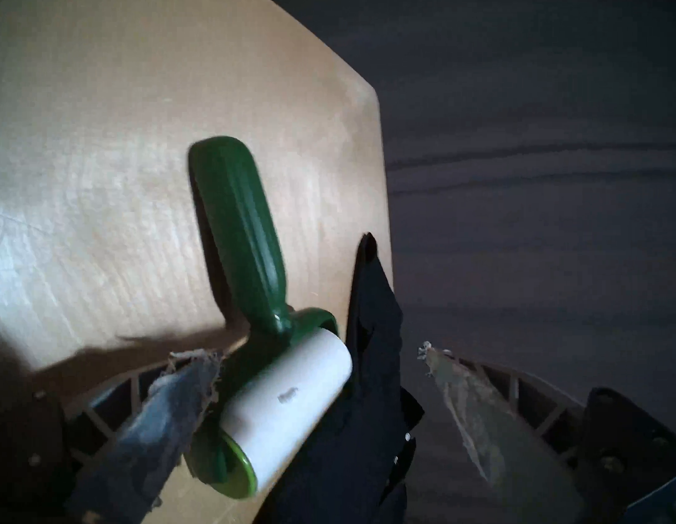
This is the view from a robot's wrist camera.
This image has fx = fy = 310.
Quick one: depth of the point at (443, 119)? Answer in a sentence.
The scene depth at the point at (443, 119) is 34.9 in.
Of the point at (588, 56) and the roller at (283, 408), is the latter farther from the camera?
nope
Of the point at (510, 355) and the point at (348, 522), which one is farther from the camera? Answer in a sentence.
Comparing the point at (510, 355) and the point at (348, 522), the more distant object is the point at (510, 355).
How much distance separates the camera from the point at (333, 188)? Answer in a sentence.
The range from the camera to the point at (333, 188) is 11.1 in.
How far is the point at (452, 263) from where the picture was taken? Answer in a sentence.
The scene depth at the point at (452, 263) is 39.1 in.
